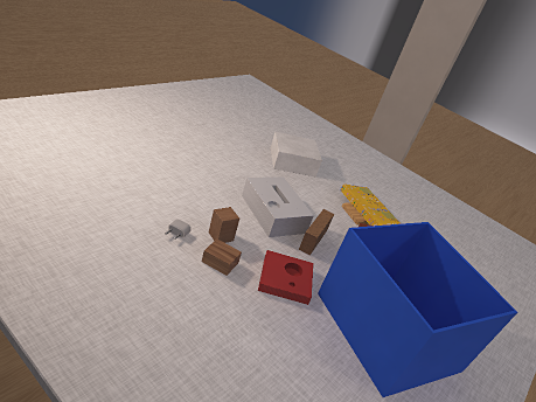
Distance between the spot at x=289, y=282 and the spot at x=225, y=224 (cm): 15.4
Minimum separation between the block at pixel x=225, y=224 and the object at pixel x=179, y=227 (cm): 3.6
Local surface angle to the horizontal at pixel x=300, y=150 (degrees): 1
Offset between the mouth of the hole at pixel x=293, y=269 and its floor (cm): 1.4
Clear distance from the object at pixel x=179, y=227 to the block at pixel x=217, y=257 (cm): 5.6
